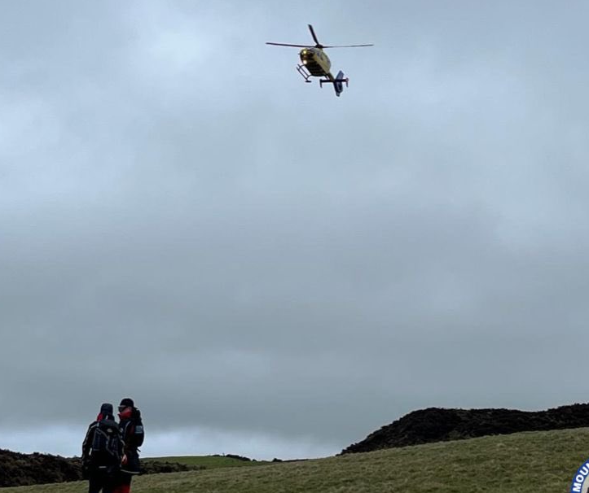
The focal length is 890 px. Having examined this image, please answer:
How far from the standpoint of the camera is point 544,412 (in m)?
53.9

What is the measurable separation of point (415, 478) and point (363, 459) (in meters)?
8.64

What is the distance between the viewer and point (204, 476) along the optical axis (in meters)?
35.0

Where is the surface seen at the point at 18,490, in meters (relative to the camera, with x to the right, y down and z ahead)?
(-11.08, 9.79, 35.70)

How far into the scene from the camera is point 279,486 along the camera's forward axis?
95.1ft

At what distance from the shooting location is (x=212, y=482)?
3202 cm

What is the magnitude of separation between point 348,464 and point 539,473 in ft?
29.6

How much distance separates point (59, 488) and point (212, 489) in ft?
27.4

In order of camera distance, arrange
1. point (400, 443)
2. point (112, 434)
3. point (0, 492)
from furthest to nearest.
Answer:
point (400, 443), point (0, 492), point (112, 434)

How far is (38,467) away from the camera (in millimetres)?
52331

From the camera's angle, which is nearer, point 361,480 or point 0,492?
point 361,480

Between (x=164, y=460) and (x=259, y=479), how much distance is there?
29331 millimetres

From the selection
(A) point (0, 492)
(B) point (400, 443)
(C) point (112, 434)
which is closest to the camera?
(C) point (112, 434)

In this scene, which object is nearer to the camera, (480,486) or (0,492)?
(480,486)

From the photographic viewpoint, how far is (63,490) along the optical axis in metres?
34.1

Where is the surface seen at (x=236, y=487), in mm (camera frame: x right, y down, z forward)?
(-1928, 8050, 29656)

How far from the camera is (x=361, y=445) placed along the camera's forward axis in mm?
53639

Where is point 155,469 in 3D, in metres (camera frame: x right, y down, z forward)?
(-7.81, 12.54, 49.88)

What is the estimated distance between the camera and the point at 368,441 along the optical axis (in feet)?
179

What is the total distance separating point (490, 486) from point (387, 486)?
321 cm

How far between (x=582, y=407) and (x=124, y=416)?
40805mm

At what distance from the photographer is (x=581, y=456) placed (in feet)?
99.5

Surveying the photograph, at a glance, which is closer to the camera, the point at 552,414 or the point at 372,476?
the point at 372,476
